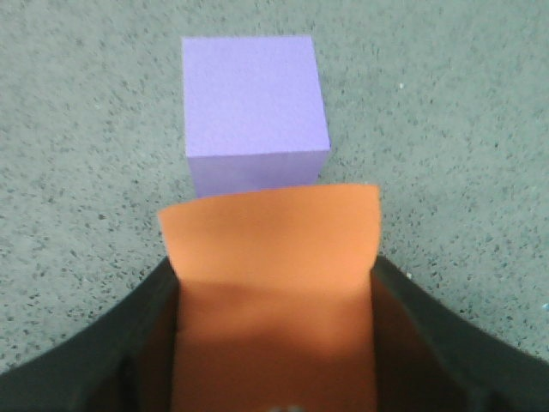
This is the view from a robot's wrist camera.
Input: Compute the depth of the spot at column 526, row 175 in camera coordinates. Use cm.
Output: Estimated at 24.8 cm.
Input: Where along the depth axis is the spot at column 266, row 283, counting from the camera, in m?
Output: Approximately 0.102 m.
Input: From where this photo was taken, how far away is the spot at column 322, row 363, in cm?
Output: Maybe 10.0 cm.
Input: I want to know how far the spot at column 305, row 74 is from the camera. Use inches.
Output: It's 7.5 in away.
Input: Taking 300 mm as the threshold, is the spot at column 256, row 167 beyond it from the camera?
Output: No.
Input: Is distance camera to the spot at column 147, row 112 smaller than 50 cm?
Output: Yes.
